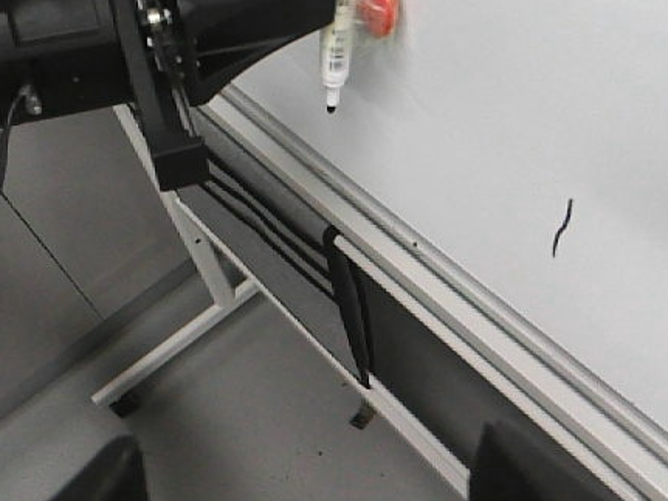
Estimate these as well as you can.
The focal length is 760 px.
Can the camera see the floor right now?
yes

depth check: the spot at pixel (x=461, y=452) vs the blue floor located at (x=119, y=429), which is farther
There isn't a blue floor in this view.

